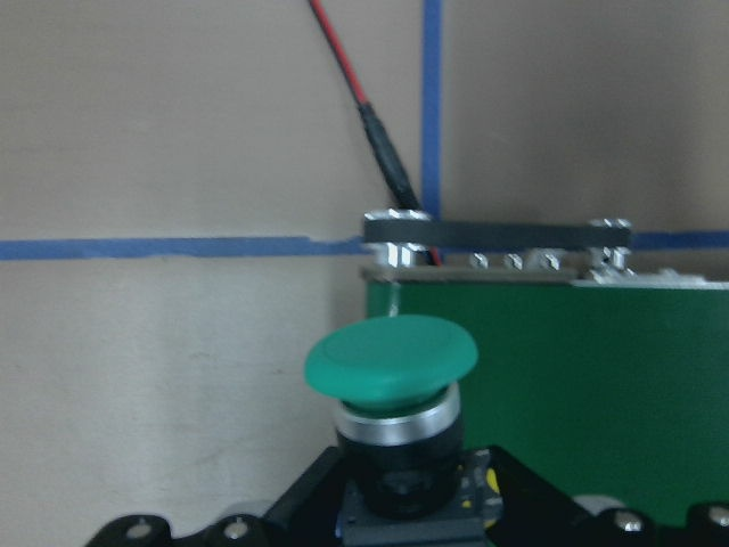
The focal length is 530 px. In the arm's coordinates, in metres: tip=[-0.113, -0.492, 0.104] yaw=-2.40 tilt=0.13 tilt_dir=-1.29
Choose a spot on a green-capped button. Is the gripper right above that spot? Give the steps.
Green-capped button: pixel (383, 364)
Going straight down, the gripper lands at: (380, 388)
Error right in the image: about -0.010 m
Error up in the image: about 0.038 m
Image right, in the arm's axes = (cos(yaw), sin(yaw)) = (cos(-2.40), sin(-2.40)) = (-0.737, -0.675)
Image up, in the arm's axes = (-sin(yaw), cos(yaw)) = (0.675, -0.737)
Move = error right * image right + error up * image up = -0.010 * (-0.737, -0.675) + 0.038 * (0.675, -0.737) = (0.033, -0.021) m
New position = tip + move = (-0.113, -0.492) + (0.033, -0.021) = (-0.080, -0.513) m
Distance to move = sqrt(0.033^2 + (-0.021)^2) = 0.039 m
Lined up (within 0.02 m)? 0.039 >= 0.02, so no
